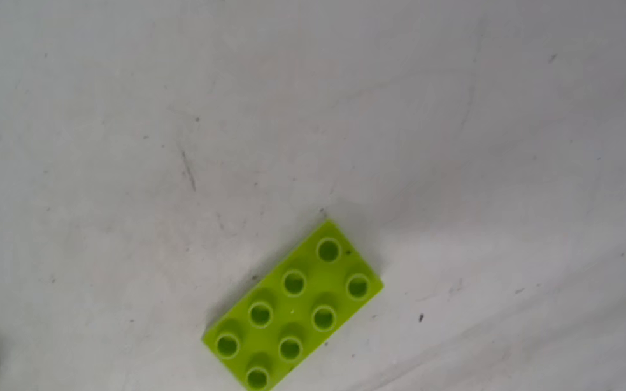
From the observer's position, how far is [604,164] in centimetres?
16.9

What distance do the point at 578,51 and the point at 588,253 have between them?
71mm

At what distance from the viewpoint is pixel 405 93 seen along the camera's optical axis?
6.50 inches

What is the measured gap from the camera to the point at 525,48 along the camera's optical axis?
0.167m

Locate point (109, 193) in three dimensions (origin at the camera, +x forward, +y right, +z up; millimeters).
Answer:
(160, -76, 0)

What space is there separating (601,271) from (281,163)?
133mm

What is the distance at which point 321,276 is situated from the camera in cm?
15.4

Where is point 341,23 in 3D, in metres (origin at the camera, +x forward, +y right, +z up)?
(0.164, 0.010, 0.056)

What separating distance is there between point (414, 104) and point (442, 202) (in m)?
0.036

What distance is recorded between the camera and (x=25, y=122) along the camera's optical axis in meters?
0.158

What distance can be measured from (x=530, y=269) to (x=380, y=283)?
2.49 inches

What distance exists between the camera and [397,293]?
0.166 metres

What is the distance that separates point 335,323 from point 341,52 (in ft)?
0.299

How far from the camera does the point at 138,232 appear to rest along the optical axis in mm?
161

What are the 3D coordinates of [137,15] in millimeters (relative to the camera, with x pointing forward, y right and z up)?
(160, -62, 58)

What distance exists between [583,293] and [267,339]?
127mm

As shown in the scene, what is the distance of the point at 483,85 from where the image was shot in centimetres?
16.7

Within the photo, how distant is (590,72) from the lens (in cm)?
16.9
